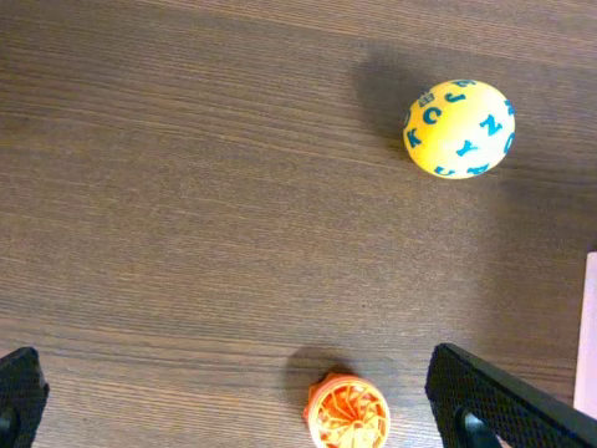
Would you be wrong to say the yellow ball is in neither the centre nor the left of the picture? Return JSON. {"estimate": "no"}
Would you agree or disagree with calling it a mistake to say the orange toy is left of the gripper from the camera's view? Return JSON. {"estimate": "agree"}
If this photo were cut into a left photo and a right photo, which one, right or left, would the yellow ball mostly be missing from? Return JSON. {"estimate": "left"}
